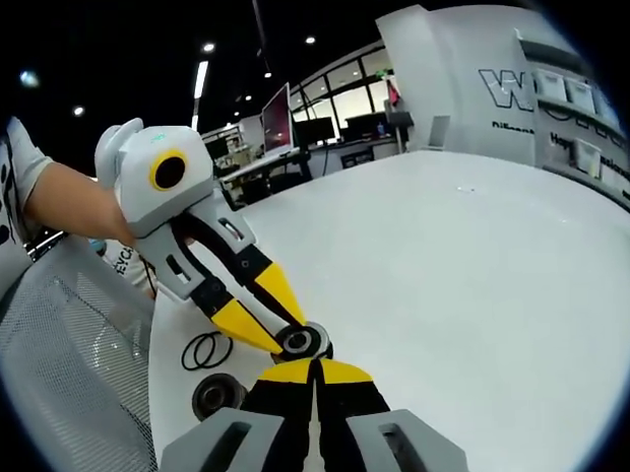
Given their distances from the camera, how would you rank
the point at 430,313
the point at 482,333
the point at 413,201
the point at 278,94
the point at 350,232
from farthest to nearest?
1. the point at 278,94
2. the point at 413,201
3. the point at 350,232
4. the point at 430,313
5. the point at 482,333

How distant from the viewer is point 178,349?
0.544 ft

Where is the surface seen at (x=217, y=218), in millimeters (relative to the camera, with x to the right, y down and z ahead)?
(-74, -14, 152)

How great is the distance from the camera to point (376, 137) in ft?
6.834

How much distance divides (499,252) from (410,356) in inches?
6.55

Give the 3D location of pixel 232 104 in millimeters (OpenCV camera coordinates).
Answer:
(-1675, -2733, 3576)

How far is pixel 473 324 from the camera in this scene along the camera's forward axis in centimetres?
12.0

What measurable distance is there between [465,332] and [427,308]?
0.040 meters

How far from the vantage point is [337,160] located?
1917 millimetres

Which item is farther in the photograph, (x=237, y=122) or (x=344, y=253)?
(x=237, y=122)

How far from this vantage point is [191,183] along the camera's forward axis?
0.414ft

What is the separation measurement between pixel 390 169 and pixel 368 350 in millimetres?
578

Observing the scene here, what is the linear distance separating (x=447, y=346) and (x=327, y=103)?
163.02 inches

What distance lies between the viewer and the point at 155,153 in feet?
0.320

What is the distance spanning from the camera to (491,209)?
25.8cm

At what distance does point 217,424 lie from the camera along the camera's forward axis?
0.133 feet

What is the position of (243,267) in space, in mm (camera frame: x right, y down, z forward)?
(-49, 21, 139)

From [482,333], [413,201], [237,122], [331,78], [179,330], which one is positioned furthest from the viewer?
[237,122]

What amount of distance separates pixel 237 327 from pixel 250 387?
0.056 metres

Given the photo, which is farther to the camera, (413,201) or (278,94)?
(278,94)

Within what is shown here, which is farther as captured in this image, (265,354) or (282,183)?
(282,183)

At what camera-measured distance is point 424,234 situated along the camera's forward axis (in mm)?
244

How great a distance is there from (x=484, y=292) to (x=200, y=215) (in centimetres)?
24.4
